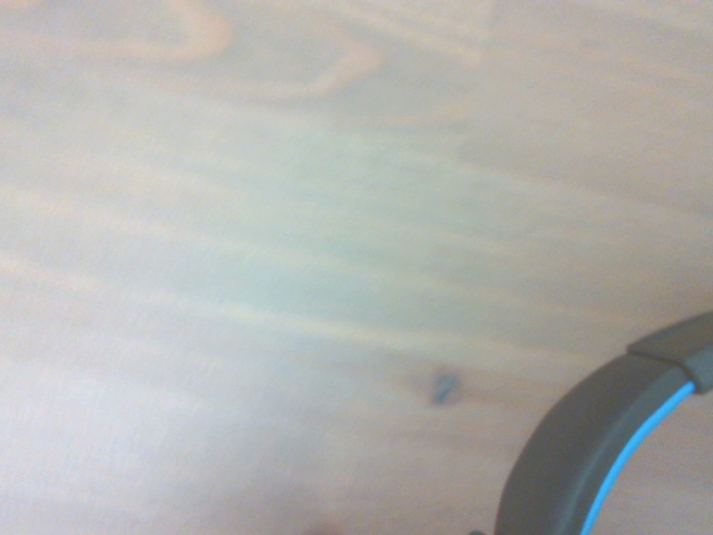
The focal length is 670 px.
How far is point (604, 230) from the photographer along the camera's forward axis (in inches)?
6.78

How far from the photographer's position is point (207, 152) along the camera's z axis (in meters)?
0.166

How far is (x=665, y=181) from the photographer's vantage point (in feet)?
0.575

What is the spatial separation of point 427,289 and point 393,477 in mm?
46

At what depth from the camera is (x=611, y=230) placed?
0.172 m

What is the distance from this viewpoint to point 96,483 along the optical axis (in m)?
0.157

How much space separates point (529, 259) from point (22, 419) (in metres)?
0.126

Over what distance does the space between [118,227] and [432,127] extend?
8.1 centimetres

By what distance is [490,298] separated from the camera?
16.8 centimetres

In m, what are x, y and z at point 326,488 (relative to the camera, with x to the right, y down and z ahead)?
(-0.007, 0.054, 0.161)

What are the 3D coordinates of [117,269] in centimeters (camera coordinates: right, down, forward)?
(-5.7, 0.2, 16.1)

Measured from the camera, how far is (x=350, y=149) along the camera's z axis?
0.554ft

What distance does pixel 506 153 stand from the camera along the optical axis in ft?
0.565

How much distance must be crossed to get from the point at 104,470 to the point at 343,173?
0.295ft

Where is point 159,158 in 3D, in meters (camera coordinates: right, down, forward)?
(-0.048, -0.025, 0.164)

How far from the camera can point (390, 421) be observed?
16.3 cm

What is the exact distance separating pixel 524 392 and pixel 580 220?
0.151 feet

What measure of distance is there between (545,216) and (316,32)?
0.243 ft
